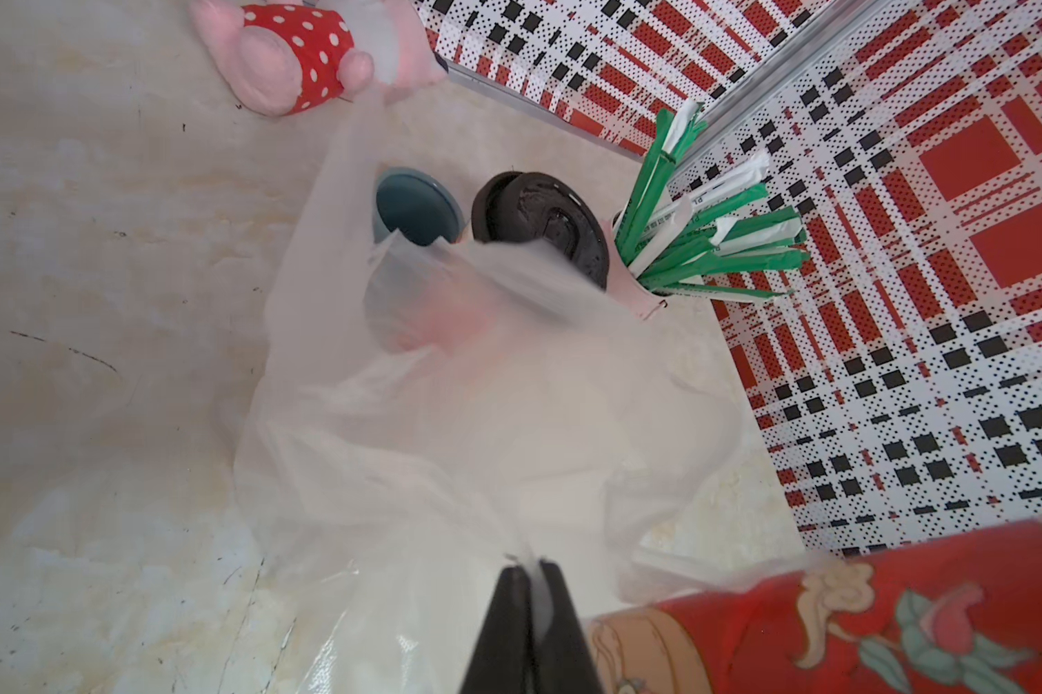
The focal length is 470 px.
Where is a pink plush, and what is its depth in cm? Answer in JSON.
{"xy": [292, 54], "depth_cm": 32.5}
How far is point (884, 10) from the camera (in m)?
0.620
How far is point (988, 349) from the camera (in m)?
0.532
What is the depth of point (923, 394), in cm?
57.5
